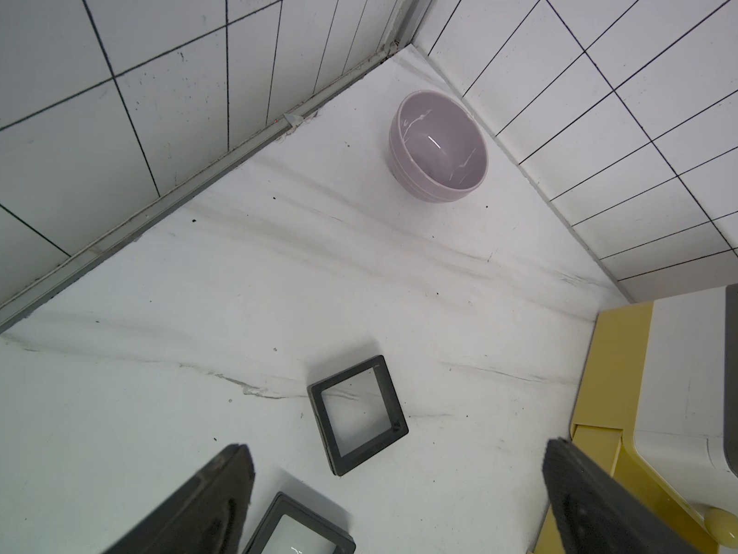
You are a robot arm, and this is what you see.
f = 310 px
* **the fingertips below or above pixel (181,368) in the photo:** below
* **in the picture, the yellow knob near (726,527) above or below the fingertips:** below
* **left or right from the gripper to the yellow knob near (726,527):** right
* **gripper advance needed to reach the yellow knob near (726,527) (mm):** 99
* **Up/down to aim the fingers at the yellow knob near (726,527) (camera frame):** down
